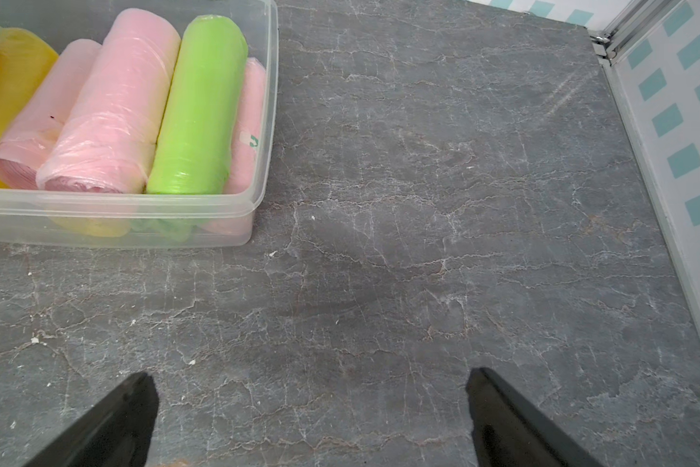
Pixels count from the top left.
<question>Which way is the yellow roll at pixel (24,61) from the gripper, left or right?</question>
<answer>left</answer>
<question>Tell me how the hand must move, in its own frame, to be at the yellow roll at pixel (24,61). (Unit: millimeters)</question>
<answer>left by 239 millimeters; up by 75 millimeters; forward by 227 millimeters</answer>
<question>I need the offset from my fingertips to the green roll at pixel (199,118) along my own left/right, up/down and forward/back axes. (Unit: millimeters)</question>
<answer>left by 76 millimeters; up by 45 millimeters; forward by 157 millimeters</answer>
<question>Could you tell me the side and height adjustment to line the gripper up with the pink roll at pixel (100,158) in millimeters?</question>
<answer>left by 124 millimeters; up by 31 millimeters</answer>
